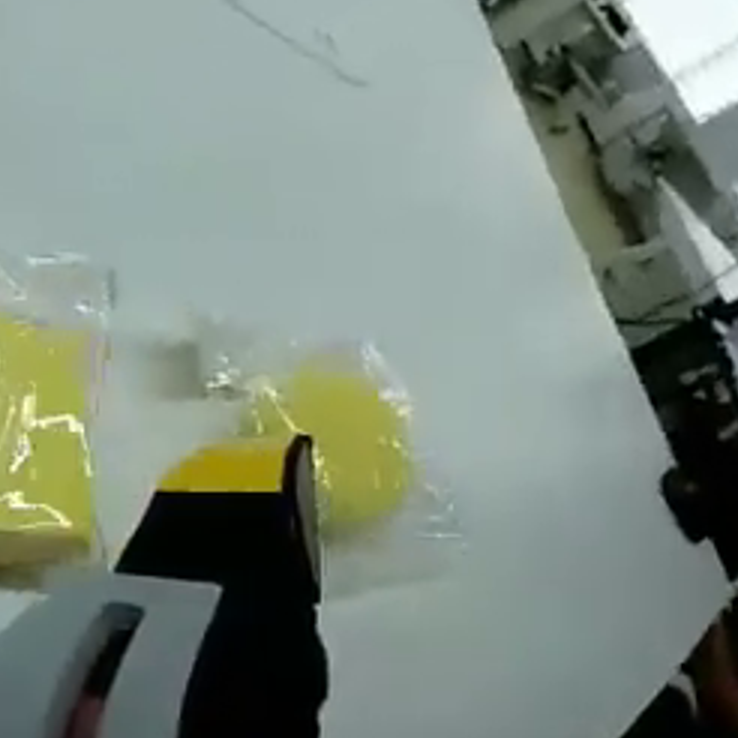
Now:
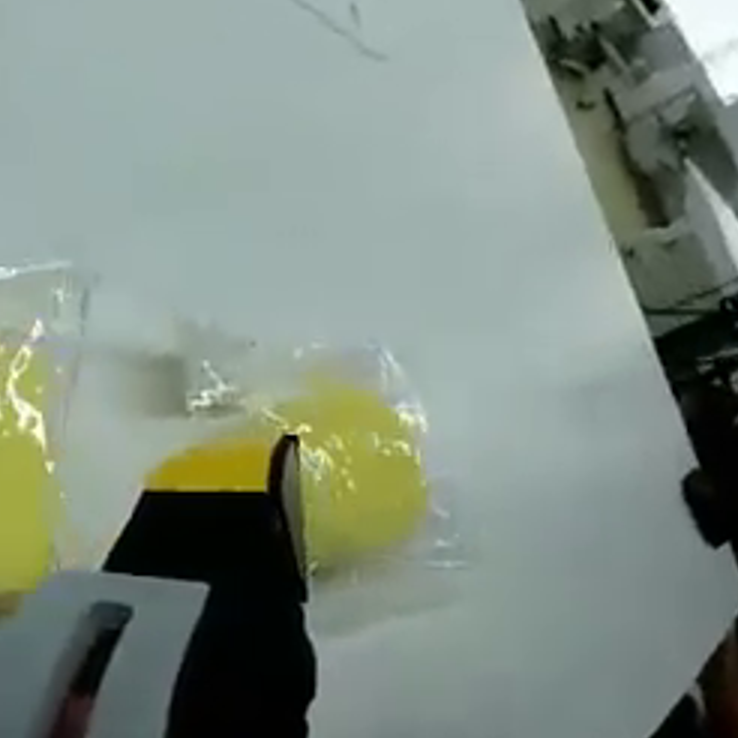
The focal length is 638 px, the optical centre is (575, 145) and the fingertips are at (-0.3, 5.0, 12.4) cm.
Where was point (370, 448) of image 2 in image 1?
[366, 434]
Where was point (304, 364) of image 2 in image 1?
[299, 352]
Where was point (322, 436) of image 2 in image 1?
[320, 411]
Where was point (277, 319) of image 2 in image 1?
[276, 315]
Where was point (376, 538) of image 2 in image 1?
[372, 508]
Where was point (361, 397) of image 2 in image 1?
[350, 384]
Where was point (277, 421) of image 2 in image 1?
[281, 403]
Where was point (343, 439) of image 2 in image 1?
[337, 420]
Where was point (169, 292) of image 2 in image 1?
[184, 286]
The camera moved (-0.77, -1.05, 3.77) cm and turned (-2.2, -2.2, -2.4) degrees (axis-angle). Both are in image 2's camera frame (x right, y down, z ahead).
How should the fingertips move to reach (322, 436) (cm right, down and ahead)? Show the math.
Same point in image 1: (320, 411)
Lens distortion: noticeable, but triangulation still works here
Corrected for the turn = (320, 411) rotated by (2.2, 2.2, 2.4) degrees = (341, 369)
Parallax in y = 369 - 436 = -67 px
Pixels from centre = 369 - 145 = 224 px
Depth = (focal length · move down - pixels from centre · move ahead) / parallax = (638 · (-1.05) - 224 · 3.77) / (-67) = (-669.9 - 844.48) / (-67) = -1514.38 / (-67) = 22.6 cm
Right of the camera ≈ -10.3 cm
Down from the camera ≈ 11.9 cm
From the fingertips = (right, down, depth) - fingertips = (-10.3, 11.9, 22.6) - (-0.3, 5.0, 12.4) = (-10.0, 6.9, 10.2) cm
Between the fingers? no
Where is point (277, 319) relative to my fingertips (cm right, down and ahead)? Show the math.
Same point in image 1: (276, 315)
Lens distortion: noticeable, but triangulation still works here
Corrected for the turn = (276, 315) rotated by (2.2, 2.2, 2.4) degrees = (302, 275)
Parallax in y = 275 - 319 = -44 px
Pixels from centre = 275 - 145 = 130 px
Depth = (focal length · move down - pixels from centre · move ahead) / parallax = (638 · (-1.05) - 130 · 3.77) / (-44) = (-669.9 - 490.1) / (-44) = -1160 / (-44) = 26.4 cm
Right of the camera ≈ -13.8 cm
Down from the camera ≈ 8.1 cm
From the fingertips = (right, down, depth) - fingertips = (-13.8, 8.1, 26.4) - (-0.3, 5.0, 12.4) = (-13.5, 3.1, 14.0) cm
Between the fingers? no
